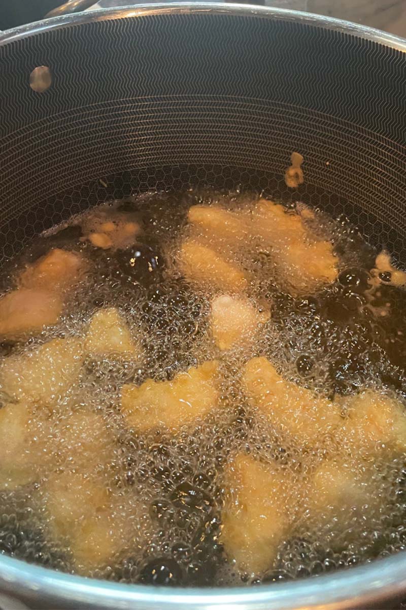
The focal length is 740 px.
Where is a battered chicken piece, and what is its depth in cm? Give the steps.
Pixel: (255, 513)
Opposite edges: (251, 573), (259, 461)
Span in the image = sqrt((259 - 251)^2 + (573 - 461)^2) = 112 px
Actual span ≈ 5.5 cm
Distance = focal length * actual span / span in the image = 740 * 5.5 / 112 = 36.3 cm
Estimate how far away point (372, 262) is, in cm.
47.9
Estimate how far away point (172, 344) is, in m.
0.44
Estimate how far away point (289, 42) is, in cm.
45.2
